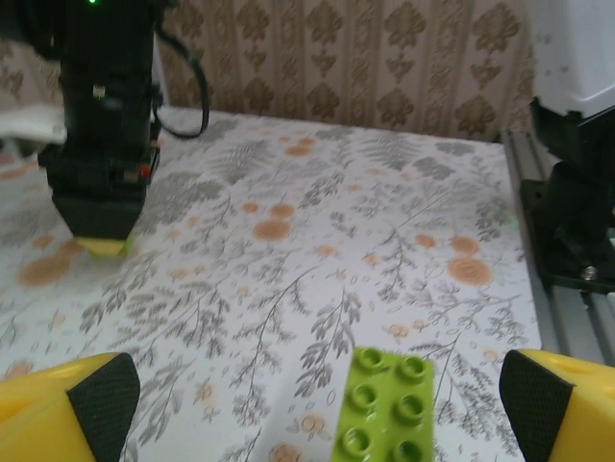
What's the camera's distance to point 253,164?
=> 54.7 cm
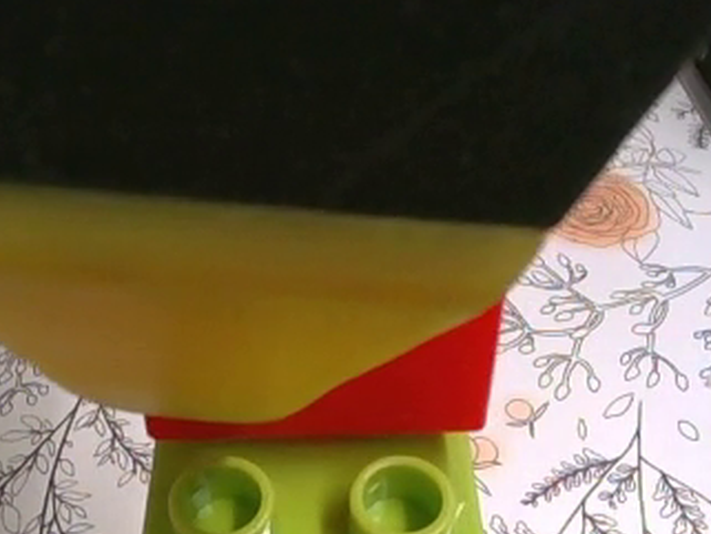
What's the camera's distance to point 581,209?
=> 28.1 cm
